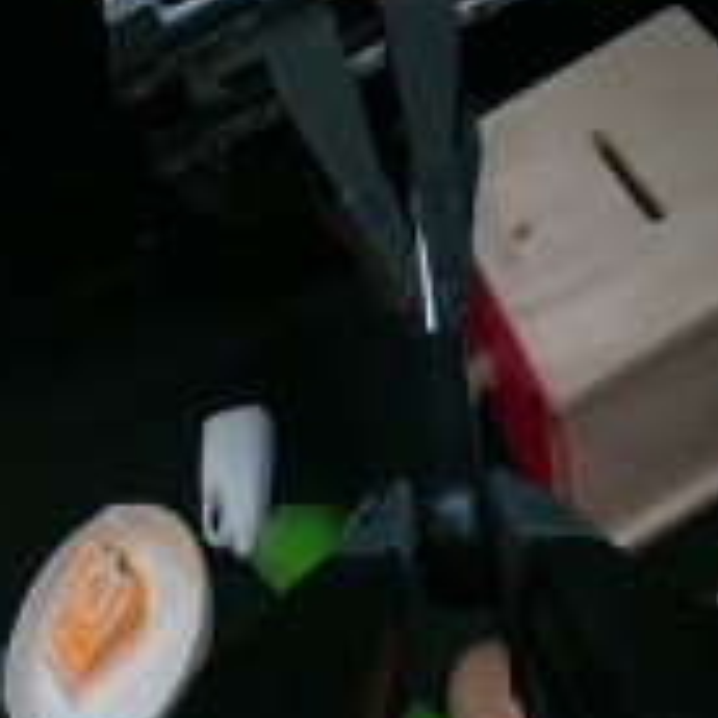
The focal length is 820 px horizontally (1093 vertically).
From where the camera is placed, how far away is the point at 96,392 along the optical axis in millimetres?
596

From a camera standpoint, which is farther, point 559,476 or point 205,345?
point 205,345

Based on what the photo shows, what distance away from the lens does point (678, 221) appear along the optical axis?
34.2cm

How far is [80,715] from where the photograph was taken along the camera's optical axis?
44.4cm

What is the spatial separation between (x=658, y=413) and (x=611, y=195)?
7.7 centimetres

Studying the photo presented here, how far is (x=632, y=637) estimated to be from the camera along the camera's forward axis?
0.09 metres

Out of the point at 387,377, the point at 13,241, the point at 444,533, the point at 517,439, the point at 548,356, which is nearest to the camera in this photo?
the point at 444,533

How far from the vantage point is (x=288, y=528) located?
41.7cm

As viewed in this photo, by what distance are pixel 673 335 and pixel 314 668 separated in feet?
0.86

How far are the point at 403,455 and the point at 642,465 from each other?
0.483 ft

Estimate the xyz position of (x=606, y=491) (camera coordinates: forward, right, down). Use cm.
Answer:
(36.2, 11.1, 4.5)

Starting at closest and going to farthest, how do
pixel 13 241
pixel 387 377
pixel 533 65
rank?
pixel 387 377 → pixel 533 65 → pixel 13 241

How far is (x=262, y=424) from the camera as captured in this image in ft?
1.61

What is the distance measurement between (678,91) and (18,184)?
62.8 centimetres

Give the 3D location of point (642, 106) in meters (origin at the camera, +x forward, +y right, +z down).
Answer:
(0.388, 0.135, -0.090)

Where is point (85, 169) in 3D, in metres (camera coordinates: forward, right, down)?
(0.787, -0.257, -0.133)

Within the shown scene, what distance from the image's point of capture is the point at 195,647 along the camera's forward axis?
419 millimetres

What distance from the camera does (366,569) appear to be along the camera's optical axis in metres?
0.11

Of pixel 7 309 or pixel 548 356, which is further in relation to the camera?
pixel 7 309

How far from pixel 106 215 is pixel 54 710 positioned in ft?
1.23

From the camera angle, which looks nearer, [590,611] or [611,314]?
[590,611]

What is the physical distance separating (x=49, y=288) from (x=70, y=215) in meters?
0.07

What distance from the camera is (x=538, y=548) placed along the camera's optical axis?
10.8 centimetres
